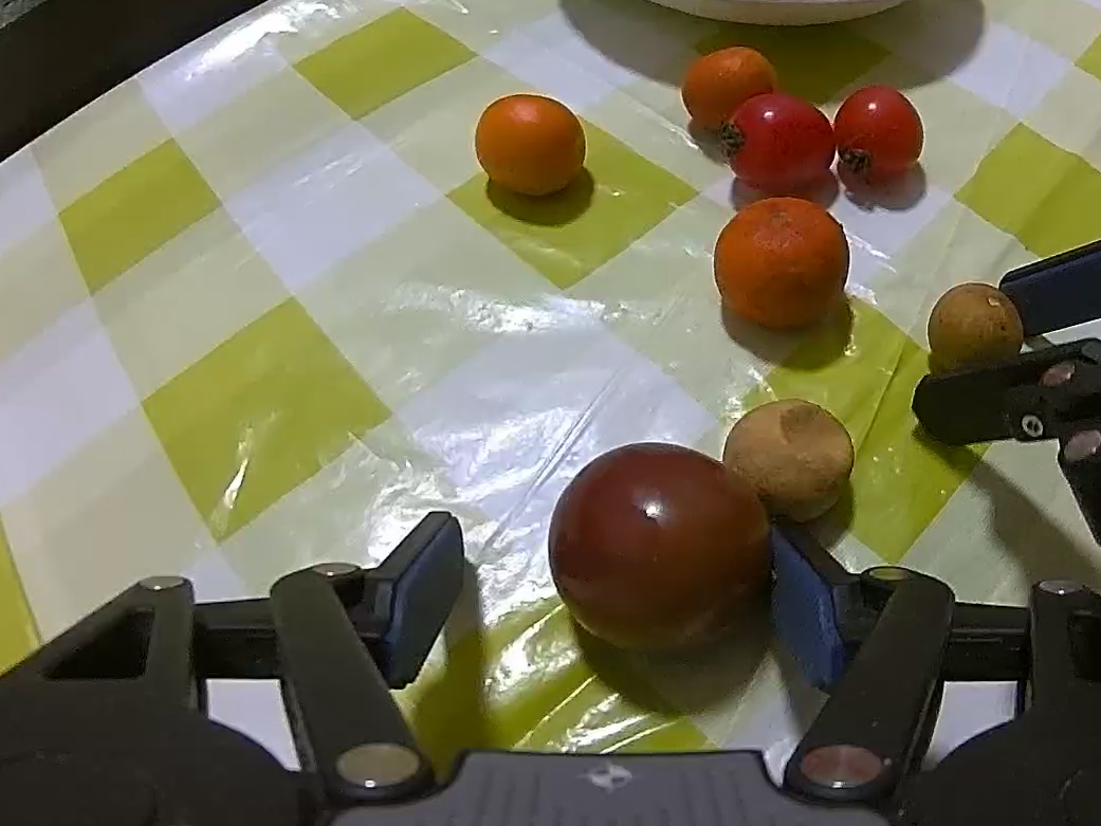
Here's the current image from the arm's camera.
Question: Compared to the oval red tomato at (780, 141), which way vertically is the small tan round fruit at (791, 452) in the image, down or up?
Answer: down

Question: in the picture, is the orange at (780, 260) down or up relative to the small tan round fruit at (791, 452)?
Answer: up

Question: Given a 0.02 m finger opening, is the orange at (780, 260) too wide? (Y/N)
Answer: Y

